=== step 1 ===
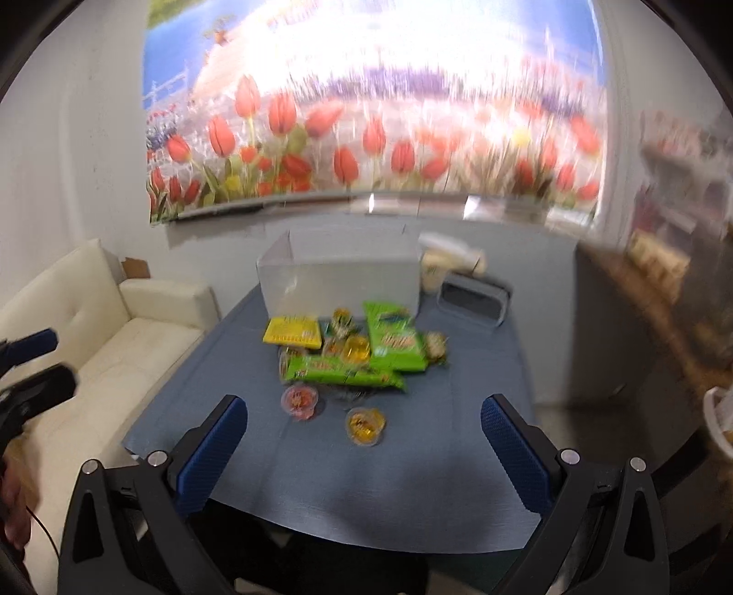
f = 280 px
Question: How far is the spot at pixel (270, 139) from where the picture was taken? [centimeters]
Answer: Roughly 61.2 cm from the viewpoint.

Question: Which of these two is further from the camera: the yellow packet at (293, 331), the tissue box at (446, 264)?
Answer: That's the tissue box.

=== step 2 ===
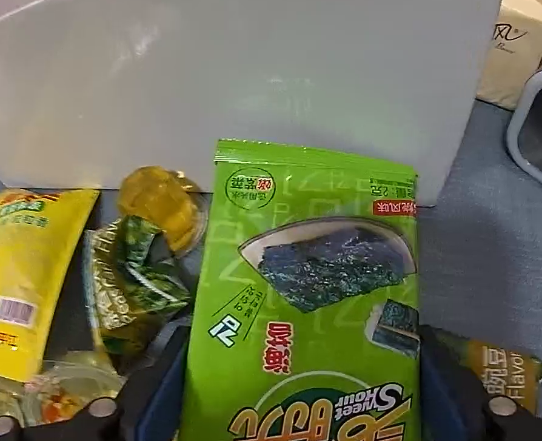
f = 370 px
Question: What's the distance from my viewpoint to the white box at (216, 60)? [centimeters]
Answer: 12.1 cm from the camera.

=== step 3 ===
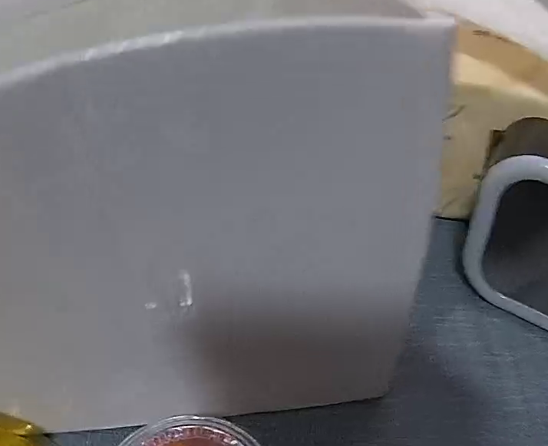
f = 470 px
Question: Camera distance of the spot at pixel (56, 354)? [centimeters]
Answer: 11.1 cm from the camera.

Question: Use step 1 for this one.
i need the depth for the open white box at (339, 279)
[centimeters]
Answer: Somewhere near 47.7 cm.

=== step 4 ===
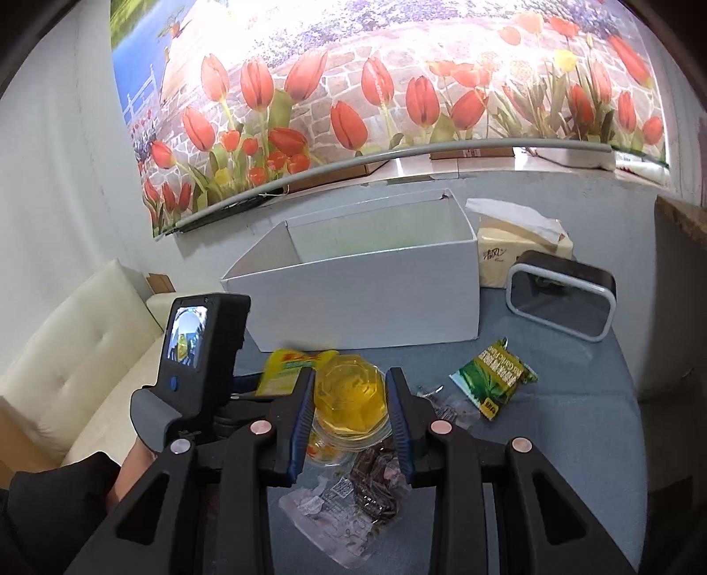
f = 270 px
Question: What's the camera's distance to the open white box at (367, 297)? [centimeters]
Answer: Close to 27.1 cm.

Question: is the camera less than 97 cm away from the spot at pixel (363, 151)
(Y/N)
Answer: Y.

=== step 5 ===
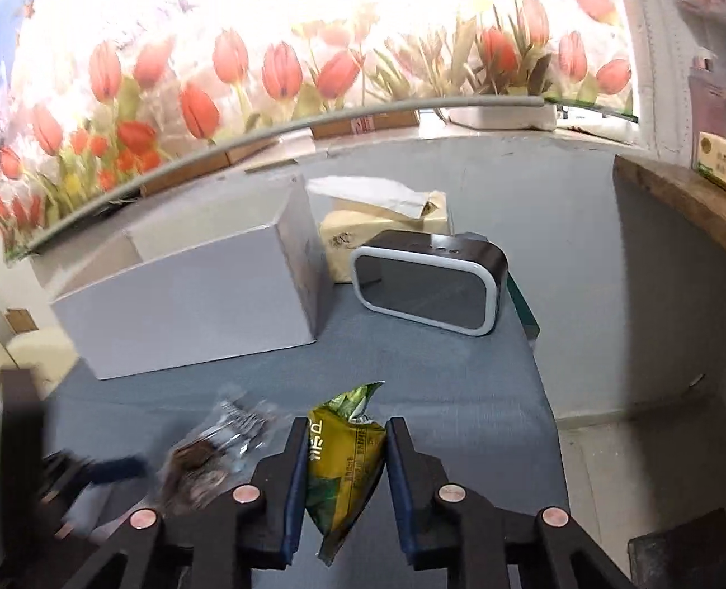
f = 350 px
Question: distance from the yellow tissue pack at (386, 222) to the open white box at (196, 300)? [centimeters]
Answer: They're about 19.6 cm apart.

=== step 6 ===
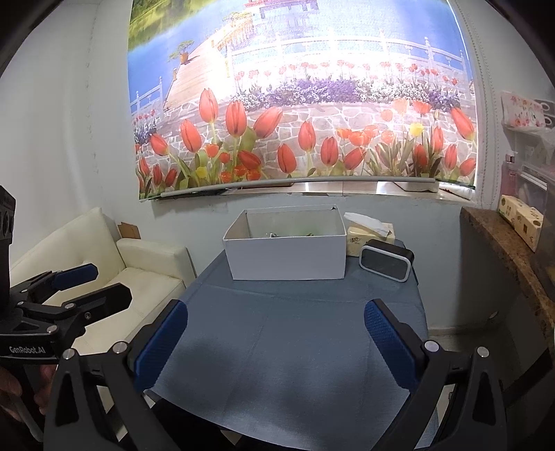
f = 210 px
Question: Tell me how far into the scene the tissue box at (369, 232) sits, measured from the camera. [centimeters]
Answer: About 52.3 cm.

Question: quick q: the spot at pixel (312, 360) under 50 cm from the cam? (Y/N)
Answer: Y.

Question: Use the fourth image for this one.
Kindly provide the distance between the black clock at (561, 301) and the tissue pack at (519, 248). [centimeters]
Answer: It comes to 8.8 cm.

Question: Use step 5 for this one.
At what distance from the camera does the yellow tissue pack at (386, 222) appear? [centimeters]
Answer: Somewhere near 34.1 cm.

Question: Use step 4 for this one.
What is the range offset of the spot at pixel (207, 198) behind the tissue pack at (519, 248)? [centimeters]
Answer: It's 32.0 cm farther away.

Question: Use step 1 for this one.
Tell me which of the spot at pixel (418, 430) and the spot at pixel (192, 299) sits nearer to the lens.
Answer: Pretty sure it's the spot at pixel (418, 430).

